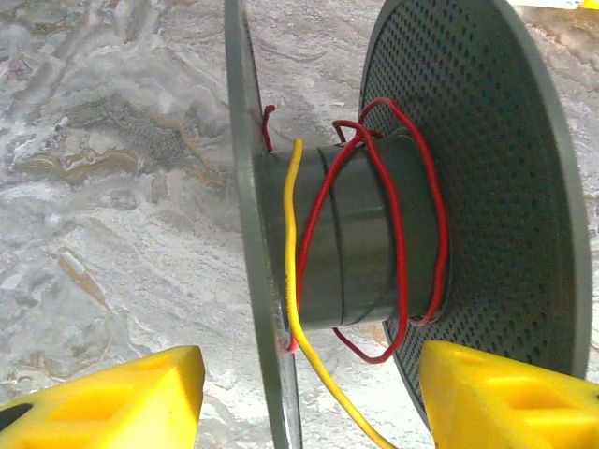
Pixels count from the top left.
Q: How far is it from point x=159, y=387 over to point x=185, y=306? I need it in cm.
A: Looks like 21 cm.
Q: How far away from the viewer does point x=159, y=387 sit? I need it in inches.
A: It's roughly 3 in from the lens.
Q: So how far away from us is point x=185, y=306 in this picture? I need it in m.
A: Its depth is about 0.26 m.
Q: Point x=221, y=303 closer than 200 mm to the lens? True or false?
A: False
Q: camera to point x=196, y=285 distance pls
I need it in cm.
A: About 26 cm.
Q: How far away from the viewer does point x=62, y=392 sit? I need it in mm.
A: I'd estimate 68 mm.
